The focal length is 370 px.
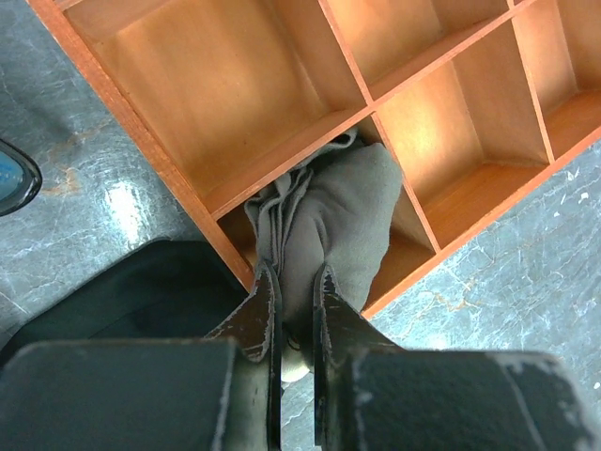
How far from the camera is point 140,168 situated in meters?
0.177

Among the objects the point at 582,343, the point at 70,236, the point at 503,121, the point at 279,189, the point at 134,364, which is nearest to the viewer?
the point at 134,364

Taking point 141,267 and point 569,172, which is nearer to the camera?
point 141,267

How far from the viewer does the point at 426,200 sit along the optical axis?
0.228m

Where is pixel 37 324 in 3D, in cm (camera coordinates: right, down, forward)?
(-12.8, 4.6, 17.4)

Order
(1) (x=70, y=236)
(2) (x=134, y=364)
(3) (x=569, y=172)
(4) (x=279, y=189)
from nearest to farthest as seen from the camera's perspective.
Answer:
(2) (x=134, y=364), (4) (x=279, y=189), (1) (x=70, y=236), (3) (x=569, y=172)

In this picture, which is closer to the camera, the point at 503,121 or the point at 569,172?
the point at 503,121

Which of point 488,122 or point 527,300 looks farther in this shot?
point 527,300

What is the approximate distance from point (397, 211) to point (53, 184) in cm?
16.7

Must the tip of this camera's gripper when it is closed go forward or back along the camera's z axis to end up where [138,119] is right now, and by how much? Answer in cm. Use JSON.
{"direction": "back", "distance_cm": 2.2}

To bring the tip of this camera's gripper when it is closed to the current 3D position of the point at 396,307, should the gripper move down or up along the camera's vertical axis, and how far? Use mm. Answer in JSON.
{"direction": "down", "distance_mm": 36}

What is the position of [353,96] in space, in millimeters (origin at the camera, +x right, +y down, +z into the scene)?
(21, -58, 163)

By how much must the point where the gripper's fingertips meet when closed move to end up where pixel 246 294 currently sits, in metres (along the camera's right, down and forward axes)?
(-0.029, 0.016, 0.039)

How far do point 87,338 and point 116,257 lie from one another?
4.3 cm

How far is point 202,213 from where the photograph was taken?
144 mm

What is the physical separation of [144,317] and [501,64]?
22.4cm

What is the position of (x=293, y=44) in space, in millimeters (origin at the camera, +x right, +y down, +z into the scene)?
(-6, -90, 181)

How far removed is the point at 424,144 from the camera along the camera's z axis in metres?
0.221

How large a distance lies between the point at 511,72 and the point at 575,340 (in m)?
0.266

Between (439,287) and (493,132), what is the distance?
0.354 feet

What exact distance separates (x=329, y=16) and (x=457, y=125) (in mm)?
117

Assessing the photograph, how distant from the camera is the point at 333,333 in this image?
0.266 ft

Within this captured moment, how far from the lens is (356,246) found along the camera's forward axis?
0.142 m

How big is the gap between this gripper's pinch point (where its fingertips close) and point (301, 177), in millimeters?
40

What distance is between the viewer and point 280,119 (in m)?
0.187

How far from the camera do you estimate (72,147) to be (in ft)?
0.544

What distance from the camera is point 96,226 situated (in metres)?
0.177
